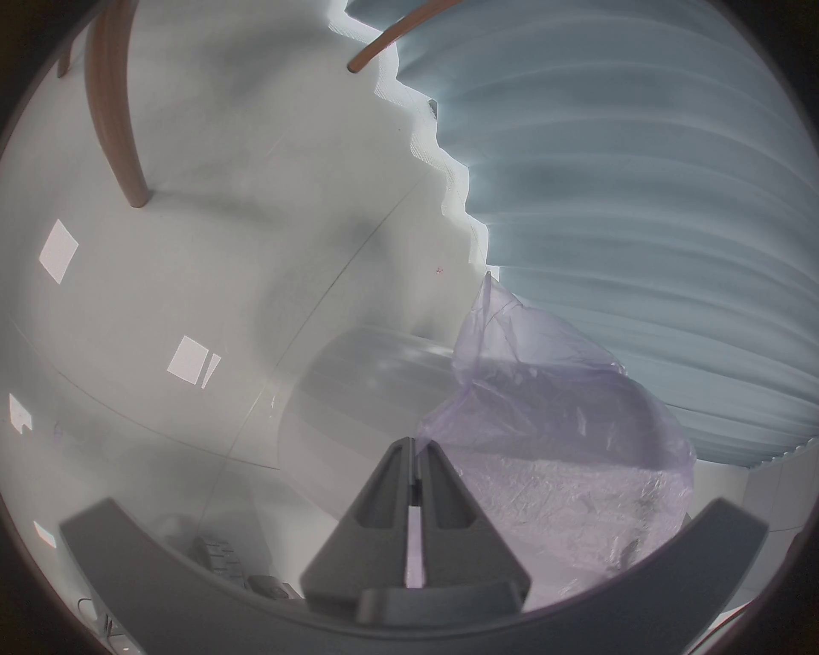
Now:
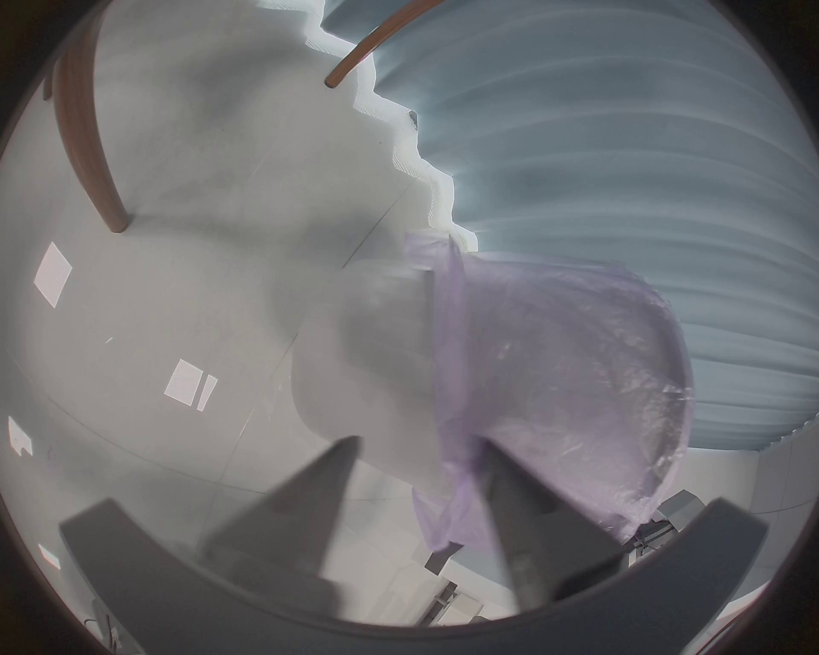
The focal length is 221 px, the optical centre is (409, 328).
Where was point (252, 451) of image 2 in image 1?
[259, 427]
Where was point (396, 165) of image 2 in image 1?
[414, 152]
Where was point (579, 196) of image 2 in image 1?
[592, 198]
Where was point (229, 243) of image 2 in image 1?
[246, 223]
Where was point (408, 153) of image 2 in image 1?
[426, 141]
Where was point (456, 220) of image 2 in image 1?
[469, 210]
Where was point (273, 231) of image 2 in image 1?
[290, 213]
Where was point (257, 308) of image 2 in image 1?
[272, 288]
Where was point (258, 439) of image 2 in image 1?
[266, 416]
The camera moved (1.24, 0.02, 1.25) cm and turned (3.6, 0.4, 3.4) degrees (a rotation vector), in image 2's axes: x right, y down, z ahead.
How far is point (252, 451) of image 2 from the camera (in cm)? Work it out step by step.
Match in image 1: (259, 427)
Lens distortion: too large to triangulate
Depth by eye ≈ 28.7 cm
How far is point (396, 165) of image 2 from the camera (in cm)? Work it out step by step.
Match in image 1: (414, 152)
Lens distortion: too large to triangulate
Depth by eye ≈ 45.3 cm
